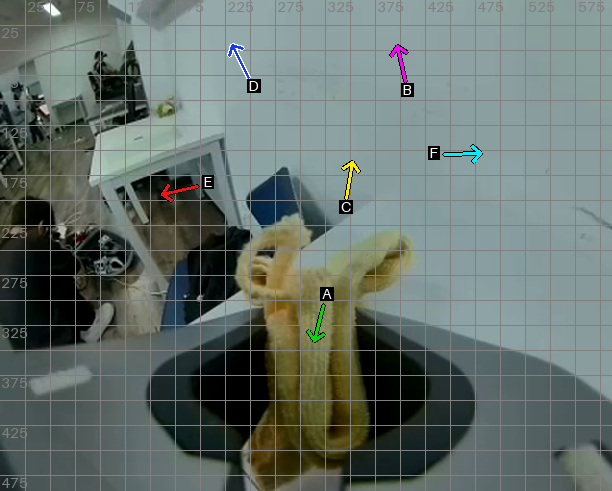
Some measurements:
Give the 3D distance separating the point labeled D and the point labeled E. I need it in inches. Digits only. 70.8
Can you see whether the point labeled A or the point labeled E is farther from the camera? point labeled E
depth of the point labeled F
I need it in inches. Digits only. 10.5
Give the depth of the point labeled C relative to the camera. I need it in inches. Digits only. 18.6
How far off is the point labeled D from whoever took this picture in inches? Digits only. 22.8
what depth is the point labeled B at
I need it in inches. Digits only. 10.4
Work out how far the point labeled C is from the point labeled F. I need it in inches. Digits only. 10.3
